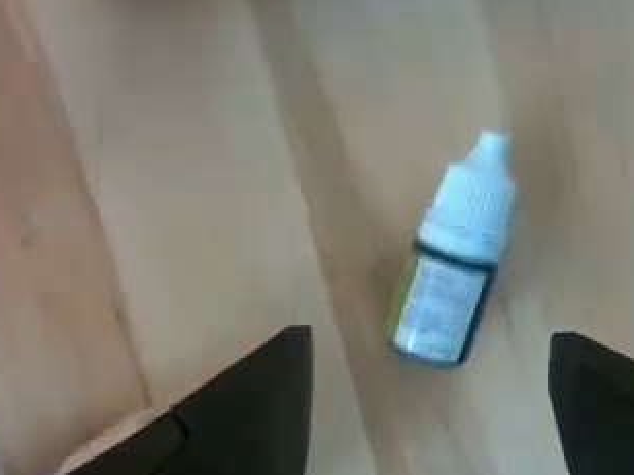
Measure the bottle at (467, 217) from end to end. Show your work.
Actual span ~ 4.9 cm
Edge pixels: (419, 361), (497, 132)
Span in the image = sqrt((497 - 419)**2 + (361 - 132)**2) = 242 px
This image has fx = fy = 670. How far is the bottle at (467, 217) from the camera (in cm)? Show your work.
Depth = focal length * actual span / span in the image = 670 * 4.9 / 242 = 13.6 cm
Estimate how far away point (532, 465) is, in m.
0.161
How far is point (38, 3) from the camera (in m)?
0.135
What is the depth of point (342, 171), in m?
0.144
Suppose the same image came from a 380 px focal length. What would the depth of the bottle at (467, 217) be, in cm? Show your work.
Depth = focal length * actual span / span in the image = 380 * 4.9 / 242 = 7.7 cm
